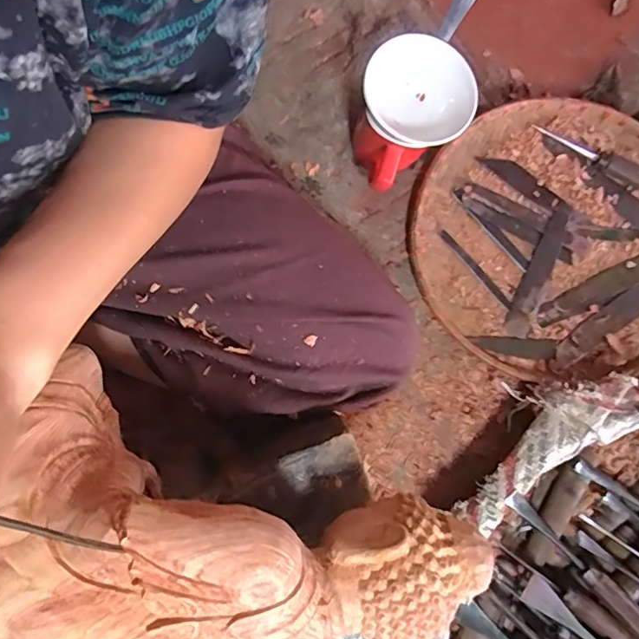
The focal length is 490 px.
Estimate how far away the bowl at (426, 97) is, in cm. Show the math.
Opposite edges: (362, 90), (478, 90)
Actual span ≈ 10.3 cm
Apparent span = 478 − 362 = 116 px
Distance from the camera = focal length × actual span ÷ apparent span = 490 × 10.3 ÷ 116 = 43.5 cm
